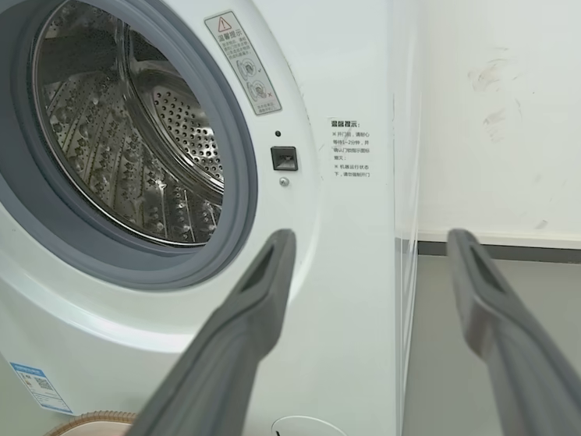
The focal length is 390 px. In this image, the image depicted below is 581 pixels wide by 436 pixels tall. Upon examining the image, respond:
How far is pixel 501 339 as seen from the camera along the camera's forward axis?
71 millimetres

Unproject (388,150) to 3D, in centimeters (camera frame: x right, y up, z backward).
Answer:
(7.7, 5.4, -29.5)

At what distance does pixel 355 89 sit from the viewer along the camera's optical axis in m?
0.282

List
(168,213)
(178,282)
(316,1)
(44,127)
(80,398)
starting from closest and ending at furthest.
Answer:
(316,1)
(178,282)
(44,127)
(80,398)
(168,213)

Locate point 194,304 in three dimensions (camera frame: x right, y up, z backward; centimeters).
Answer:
(-11.3, -10.4, -49.1)

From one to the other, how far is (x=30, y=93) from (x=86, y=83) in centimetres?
23.3

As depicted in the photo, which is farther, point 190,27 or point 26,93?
point 26,93

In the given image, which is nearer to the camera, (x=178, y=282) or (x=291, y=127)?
(x=291, y=127)

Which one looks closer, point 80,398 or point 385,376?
point 385,376

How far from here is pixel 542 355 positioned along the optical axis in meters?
0.064

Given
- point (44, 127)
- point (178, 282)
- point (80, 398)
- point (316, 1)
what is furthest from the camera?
point (80, 398)

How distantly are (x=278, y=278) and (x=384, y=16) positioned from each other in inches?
8.97

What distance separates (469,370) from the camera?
2.176ft

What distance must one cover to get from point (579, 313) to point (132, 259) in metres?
0.846

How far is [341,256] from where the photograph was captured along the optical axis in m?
0.357

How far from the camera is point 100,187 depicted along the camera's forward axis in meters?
0.737

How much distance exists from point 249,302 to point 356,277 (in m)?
0.288

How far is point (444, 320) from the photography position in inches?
31.04

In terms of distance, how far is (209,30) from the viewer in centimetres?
32.1

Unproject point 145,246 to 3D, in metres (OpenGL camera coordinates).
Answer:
(-0.193, -0.038, -0.566)

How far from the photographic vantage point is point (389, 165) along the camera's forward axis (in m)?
0.300

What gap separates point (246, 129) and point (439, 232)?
746mm

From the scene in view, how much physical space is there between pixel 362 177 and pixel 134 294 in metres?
0.347
